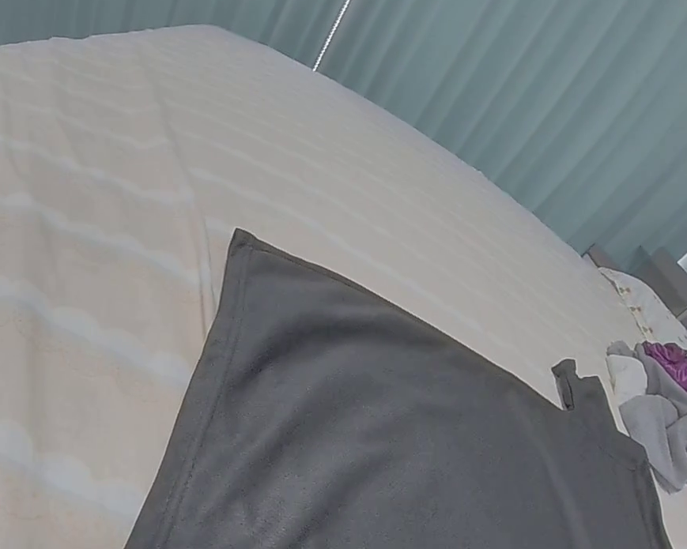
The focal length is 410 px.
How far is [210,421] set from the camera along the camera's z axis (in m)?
0.175

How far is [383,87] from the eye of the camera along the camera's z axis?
1509 millimetres

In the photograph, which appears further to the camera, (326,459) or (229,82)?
(229,82)

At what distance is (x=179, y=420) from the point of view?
0.553 feet

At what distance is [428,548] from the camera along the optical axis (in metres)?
0.194

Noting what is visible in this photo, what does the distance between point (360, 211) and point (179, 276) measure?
280mm

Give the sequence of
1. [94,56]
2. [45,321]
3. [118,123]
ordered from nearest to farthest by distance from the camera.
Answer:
[45,321] → [118,123] → [94,56]

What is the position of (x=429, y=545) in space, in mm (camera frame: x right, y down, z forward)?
(56, 140, 196)

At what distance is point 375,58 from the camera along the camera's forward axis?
146.1 centimetres

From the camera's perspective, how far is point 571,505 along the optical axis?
316 millimetres

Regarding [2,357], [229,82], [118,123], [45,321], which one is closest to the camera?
[2,357]

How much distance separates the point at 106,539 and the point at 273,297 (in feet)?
0.586

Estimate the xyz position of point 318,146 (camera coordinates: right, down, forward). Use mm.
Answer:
(-29, -183, 605)

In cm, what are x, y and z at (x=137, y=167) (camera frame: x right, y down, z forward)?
(-16.5, -9.9, 32.3)

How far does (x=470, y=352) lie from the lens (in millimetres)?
379

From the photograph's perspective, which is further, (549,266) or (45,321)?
(549,266)

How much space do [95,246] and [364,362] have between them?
189 millimetres

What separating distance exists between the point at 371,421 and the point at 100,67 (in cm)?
56.0

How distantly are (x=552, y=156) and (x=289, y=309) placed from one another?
1.642 m

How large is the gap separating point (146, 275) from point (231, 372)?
87 mm

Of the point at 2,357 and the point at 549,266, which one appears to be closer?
the point at 2,357

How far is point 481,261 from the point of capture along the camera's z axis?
0.618 meters

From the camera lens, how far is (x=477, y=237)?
70.9 cm
